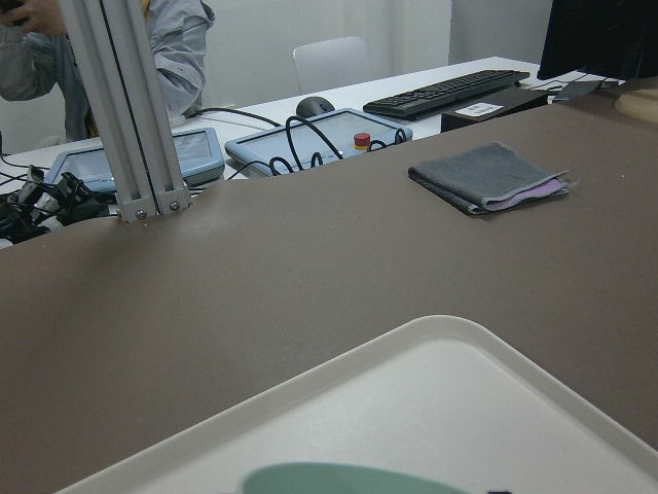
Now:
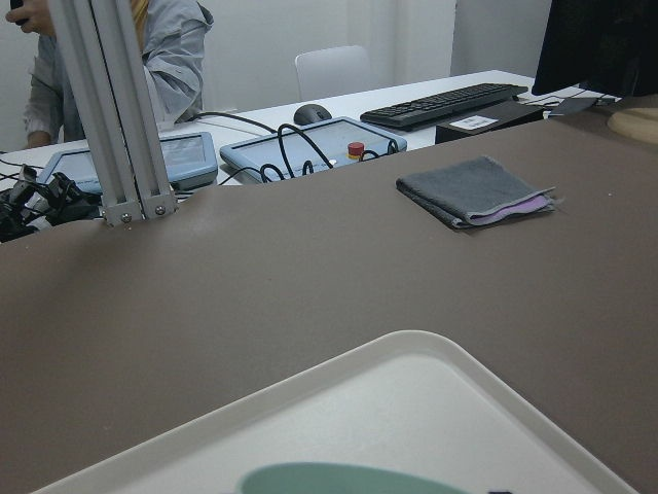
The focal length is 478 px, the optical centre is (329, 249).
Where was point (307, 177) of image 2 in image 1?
[318, 169]
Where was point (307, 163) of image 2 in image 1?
[316, 154]
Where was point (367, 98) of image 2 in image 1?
[368, 89]
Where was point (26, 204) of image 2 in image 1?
[35, 204]
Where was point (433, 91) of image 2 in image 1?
[434, 79]
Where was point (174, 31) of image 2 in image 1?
[176, 27]
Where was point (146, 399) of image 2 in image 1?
[177, 392]
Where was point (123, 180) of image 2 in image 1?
[137, 177]
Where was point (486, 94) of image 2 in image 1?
[488, 80]
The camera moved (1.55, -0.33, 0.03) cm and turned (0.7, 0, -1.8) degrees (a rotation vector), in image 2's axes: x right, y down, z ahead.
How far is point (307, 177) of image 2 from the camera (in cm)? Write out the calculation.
In image 1: (318, 169)
Lens distortion: small
Corrected for the turn = (318, 169) rotated by (-0.7, 0, 1.8) degrees = (320, 175)
Parallax in x = 320 - 307 = 13 px
Pixels from centre = 320 - 329 = -9 px
Depth = (focal length · move right - pixels from centre · move ahead) / parallax = (478 · 1.55 - (-9) · 0.03) / 13 = (740.9 - (-0.27)) / 13 = 741.17 / 13 = 57.0 cm
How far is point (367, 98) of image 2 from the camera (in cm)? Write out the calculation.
In image 1: (368, 89)
Lens distortion: small
Corrected for the turn = (368, 89) rotated by (-0.7, 0, 1.8) degrees = (373, 97)
Parallax in x = 373 - 367 = 6 px, too small to triangulate
Depth by eye ≈ 128.7 cm
